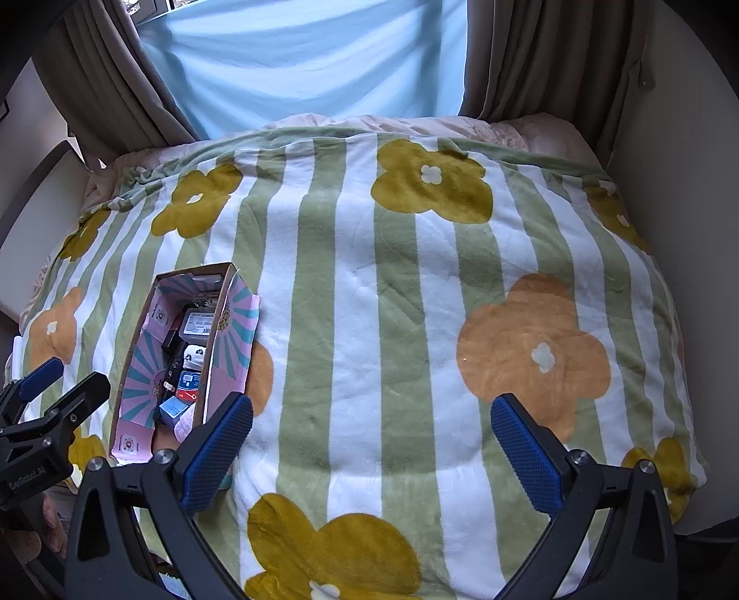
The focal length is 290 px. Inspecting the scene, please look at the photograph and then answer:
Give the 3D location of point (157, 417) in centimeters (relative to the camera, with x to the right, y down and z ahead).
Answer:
(-33.5, 16.3, 33.0)

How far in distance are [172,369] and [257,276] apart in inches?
8.69

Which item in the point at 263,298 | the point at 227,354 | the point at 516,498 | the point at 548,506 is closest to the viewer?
the point at 548,506

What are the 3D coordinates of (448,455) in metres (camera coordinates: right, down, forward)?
(0.104, 0.189, 0.331)

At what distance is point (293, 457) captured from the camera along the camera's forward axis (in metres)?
0.342

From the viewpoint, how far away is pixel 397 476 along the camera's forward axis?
1.060ft

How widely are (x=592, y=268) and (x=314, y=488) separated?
55.4cm

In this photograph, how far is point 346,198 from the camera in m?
0.493

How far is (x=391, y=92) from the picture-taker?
0.759 metres

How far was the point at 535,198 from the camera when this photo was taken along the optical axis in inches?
17.82

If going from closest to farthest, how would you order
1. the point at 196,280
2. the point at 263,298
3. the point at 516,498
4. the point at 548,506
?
the point at 548,506, the point at 516,498, the point at 196,280, the point at 263,298

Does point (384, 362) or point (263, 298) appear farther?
point (263, 298)

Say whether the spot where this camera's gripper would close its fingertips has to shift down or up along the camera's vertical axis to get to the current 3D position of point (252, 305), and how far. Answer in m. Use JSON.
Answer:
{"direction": "up", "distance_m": 0.049}

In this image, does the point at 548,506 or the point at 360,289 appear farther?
the point at 360,289

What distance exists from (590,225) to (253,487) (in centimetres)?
71.8

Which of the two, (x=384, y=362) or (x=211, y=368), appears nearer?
(x=211, y=368)

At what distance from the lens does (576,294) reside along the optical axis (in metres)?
0.388

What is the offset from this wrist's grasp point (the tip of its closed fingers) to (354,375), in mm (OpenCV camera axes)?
(-24, 52, 265)

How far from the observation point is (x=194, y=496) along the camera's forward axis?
6.0 centimetres

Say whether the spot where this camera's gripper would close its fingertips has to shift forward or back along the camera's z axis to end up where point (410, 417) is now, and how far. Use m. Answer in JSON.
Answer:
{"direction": "forward", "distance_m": 0.231}

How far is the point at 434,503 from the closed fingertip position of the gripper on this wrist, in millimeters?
260

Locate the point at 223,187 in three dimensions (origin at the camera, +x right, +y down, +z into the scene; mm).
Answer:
(-356, -304, 570)

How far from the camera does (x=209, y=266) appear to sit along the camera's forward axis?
37.7cm

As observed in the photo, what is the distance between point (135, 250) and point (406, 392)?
0.674 meters

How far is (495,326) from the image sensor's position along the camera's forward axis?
0.404 meters

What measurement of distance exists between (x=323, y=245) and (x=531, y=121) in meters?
0.722

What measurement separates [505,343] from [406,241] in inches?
8.90
